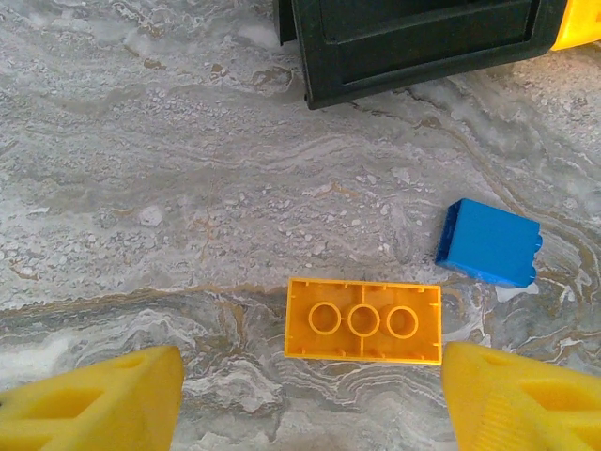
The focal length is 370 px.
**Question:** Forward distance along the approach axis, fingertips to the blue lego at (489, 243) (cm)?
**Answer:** About 7.9 centimetres, forward only.

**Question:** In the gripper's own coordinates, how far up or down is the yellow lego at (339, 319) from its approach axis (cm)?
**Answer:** Shift 2.8 centimetres down.

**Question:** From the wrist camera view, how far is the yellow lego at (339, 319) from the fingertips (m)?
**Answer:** Close to 0.059 metres.

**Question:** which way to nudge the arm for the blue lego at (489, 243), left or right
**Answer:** Right.

